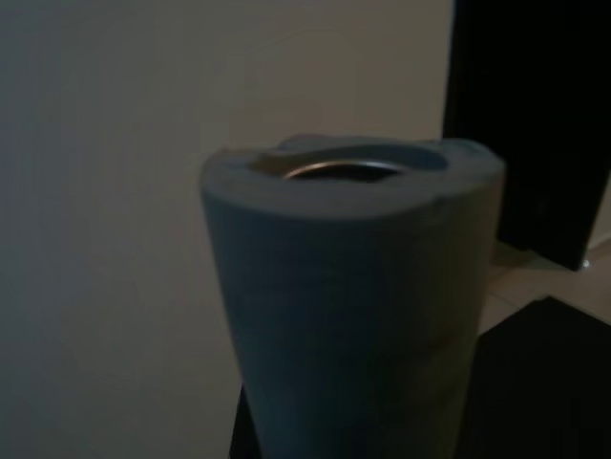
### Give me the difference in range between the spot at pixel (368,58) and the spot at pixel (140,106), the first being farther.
11.8 centimeters

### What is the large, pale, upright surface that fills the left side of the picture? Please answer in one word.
Wall

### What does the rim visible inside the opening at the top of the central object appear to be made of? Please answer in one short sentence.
The rim appears to be made of metal.

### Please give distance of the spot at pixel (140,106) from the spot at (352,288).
39.4 centimeters

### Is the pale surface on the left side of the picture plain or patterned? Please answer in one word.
Plain

